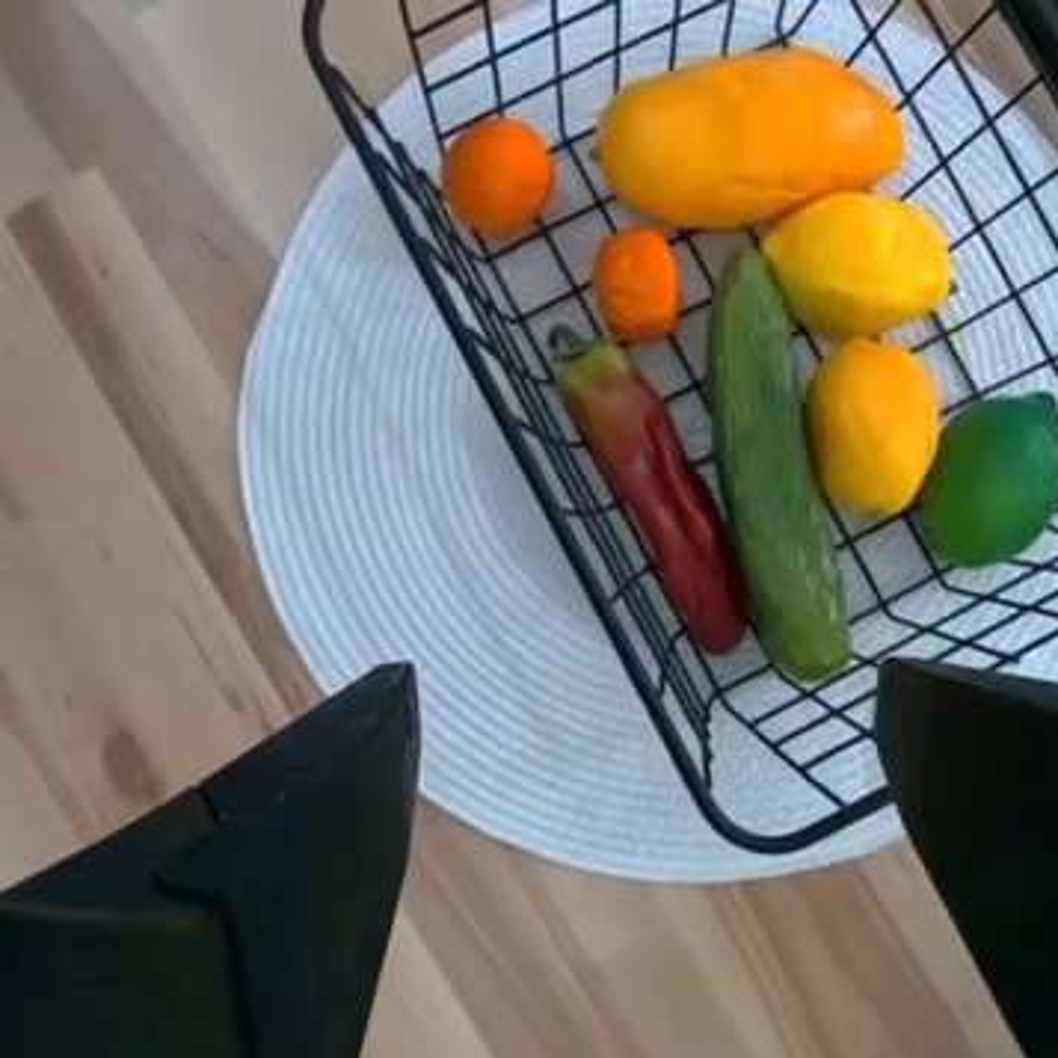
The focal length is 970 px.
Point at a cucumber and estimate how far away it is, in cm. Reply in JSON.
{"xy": [774, 472], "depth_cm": 35.4}
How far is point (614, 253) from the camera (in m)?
0.361
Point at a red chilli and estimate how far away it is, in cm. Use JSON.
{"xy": [656, 508], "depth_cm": 35.8}
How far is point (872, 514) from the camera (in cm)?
36.4
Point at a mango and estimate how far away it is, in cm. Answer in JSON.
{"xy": [748, 134], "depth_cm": 34.6}
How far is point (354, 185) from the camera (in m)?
0.400
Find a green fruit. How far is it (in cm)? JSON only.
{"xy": [991, 472], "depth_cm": 35.2}
